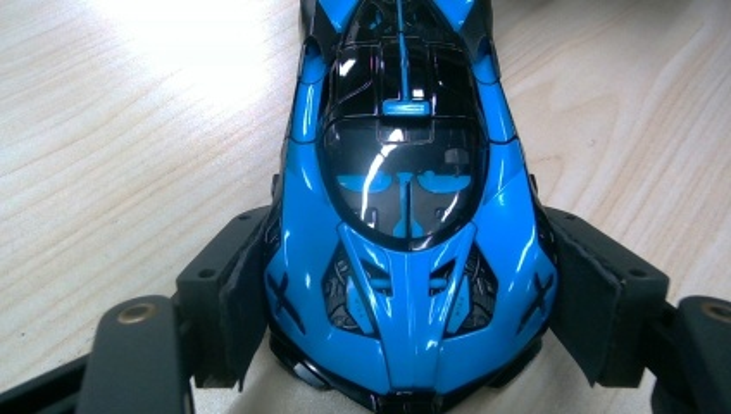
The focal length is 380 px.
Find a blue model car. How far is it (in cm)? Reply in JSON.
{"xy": [409, 273], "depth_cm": 7.1}
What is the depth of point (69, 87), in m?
0.14
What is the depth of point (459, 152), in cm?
7.8
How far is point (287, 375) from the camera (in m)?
0.09
